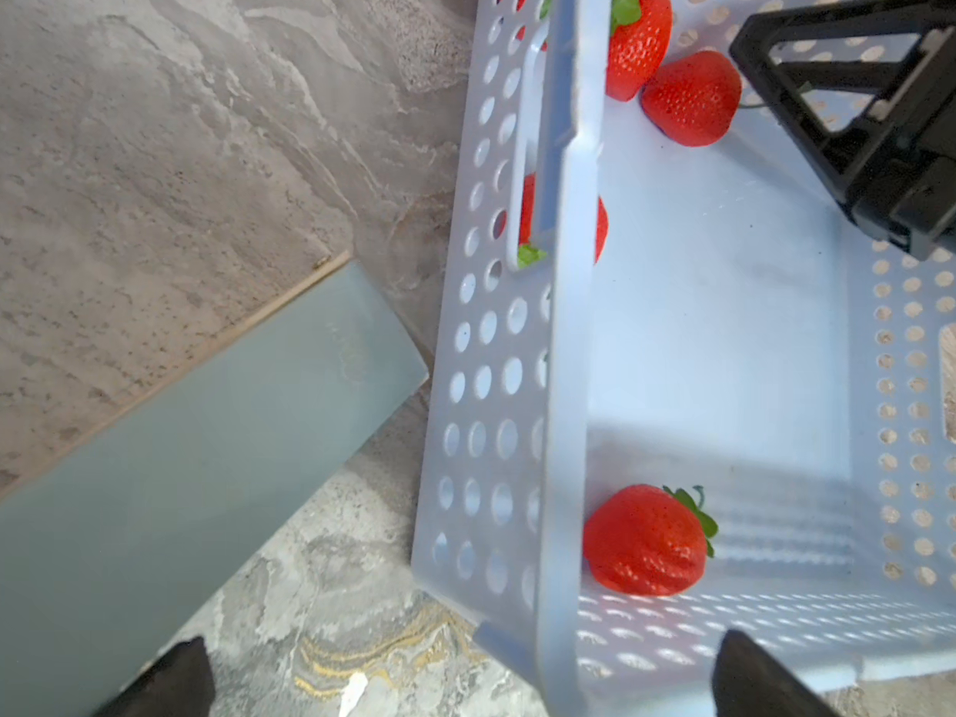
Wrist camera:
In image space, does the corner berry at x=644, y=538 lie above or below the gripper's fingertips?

above

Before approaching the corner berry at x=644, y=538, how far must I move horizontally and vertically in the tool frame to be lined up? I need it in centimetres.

right: 6.6 cm, then down: 4.9 cm

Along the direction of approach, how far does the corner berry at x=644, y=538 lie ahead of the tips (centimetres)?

about 7.7 cm

